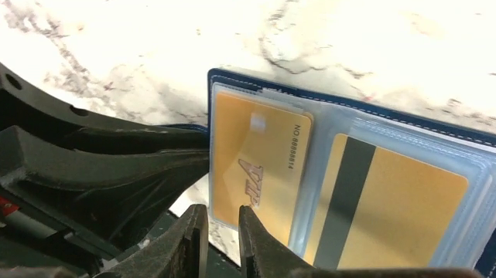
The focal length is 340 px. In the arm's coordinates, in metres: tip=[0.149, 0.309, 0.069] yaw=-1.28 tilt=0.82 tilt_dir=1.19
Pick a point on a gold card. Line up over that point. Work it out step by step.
Gold card: at (260, 131)
Where the gripper would land: (279, 179)
Gap right in the image ≈ -0.012 m
Gap up in the image ≈ 0.026 m
Image right, in the arm's axes = (cos(yaw), sin(yaw)) = (cos(-1.28), sin(-1.28)) = (0.287, -0.958)
Image up, in the arm's axes = (-sin(yaw), cos(yaw)) = (0.958, 0.287)
Move = gap right × image right + gap up × image up = -0.012 × (0.287, -0.958) + 0.026 × (0.958, 0.287) = (0.021, 0.019) m
New position = tip + move = (0.149, 0.309) + (0.021, 0.019) = (0.170, 0.328) m
Distance to move = √(0.021² + 0.019²) = 0.028 m
Already lined up (within 0.02 m)? 0.028 ≥ 0.02, so no
